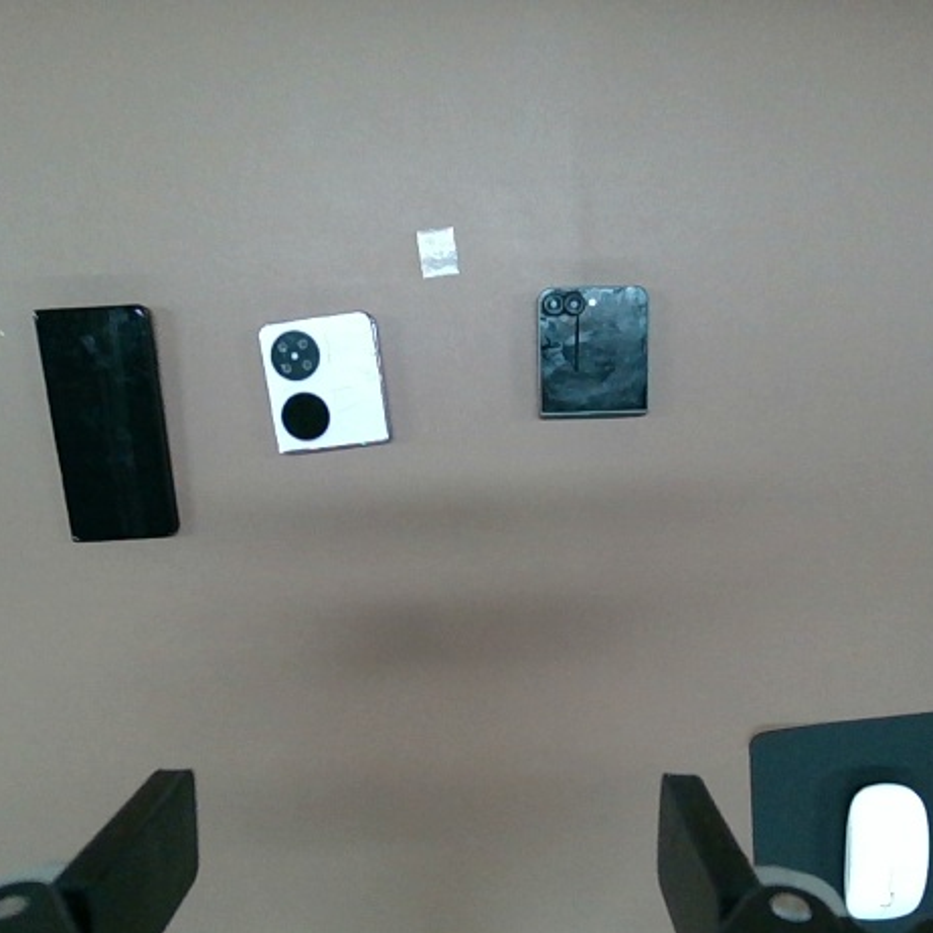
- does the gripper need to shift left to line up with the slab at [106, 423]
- Yes
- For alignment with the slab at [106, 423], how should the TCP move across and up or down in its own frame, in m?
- Left by 0.24 meters, up by 0.08 meters
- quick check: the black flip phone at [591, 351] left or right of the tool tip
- Right
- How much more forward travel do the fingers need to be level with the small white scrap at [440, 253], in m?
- Approximately 0.36 meters
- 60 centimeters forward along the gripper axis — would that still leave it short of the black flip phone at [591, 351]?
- No
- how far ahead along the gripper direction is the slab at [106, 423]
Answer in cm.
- Approximately 36 centimeters
